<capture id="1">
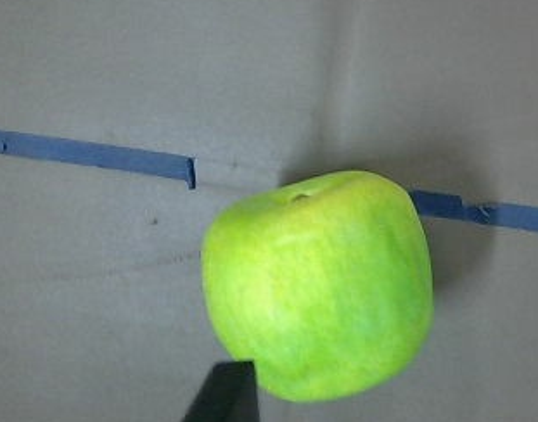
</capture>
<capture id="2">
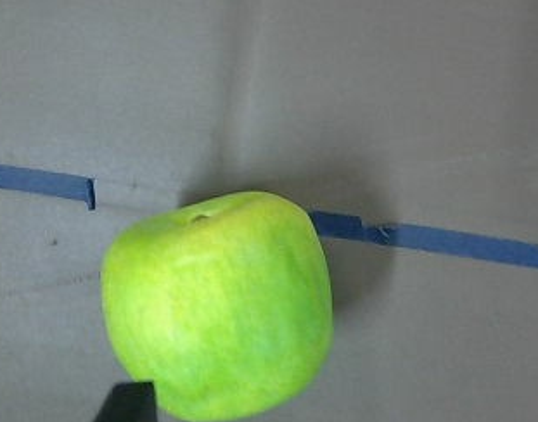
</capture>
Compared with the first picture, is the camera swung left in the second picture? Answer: no
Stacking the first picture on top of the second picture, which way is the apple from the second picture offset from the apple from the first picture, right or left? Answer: left
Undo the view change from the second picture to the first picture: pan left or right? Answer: right
